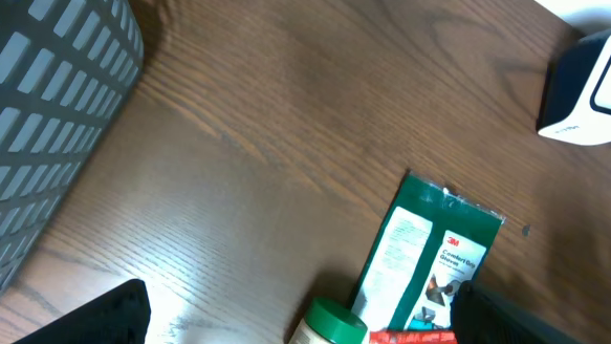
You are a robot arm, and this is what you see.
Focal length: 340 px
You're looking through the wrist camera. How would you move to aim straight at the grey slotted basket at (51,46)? Left by 13.6cm; up by 5.6cm.
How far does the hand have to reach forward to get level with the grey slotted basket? About 12.9cm.
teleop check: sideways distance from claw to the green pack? Right by 17.0cm.
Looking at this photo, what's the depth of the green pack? About 41.1cm.
